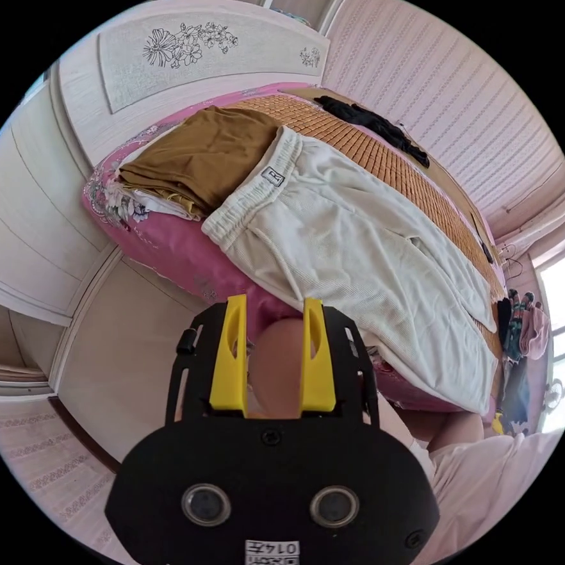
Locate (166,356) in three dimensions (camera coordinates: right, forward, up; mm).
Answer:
(-510, 650, -318)

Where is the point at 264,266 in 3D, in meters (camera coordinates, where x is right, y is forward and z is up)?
(-0.027, 0.262, 0.024)

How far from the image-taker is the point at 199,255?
29.6 centimetres

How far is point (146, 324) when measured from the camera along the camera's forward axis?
26.29 inches

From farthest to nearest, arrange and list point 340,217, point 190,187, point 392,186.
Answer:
point 392,186 → point 340,217 → point 190,187

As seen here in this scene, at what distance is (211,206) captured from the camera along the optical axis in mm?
275

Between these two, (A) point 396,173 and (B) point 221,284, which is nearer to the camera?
(B) point 221,284

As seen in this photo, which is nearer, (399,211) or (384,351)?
(384,351)

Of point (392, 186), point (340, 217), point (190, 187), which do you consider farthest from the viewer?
point (392, 186)

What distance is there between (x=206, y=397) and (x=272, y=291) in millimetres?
217

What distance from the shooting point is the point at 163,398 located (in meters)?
0.58

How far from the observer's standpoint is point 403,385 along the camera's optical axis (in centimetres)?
35.9

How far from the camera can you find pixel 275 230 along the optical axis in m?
0.27

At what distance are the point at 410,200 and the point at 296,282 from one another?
60.8 centimetres

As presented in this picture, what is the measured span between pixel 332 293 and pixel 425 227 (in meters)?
0.39

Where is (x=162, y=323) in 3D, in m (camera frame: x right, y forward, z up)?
(-0.542, 0.690, -0.179)

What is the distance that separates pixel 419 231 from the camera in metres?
0.35

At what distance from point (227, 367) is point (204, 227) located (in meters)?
0.25

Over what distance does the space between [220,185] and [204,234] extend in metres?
0.09

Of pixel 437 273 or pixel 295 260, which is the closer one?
pixel 295 260

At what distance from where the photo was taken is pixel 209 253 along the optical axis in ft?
0.96

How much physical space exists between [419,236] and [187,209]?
0.49m

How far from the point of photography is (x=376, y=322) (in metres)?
0.28
